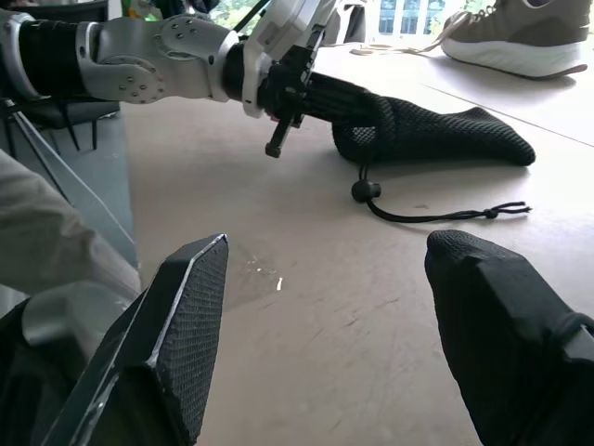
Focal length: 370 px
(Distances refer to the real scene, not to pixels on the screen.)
**Question:** Pixel (292, 430) to pixel (418, 74), how far?
**Answer:** about 55.0cm

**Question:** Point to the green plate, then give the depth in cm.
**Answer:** This image doesn't seem to have a green plate in it.

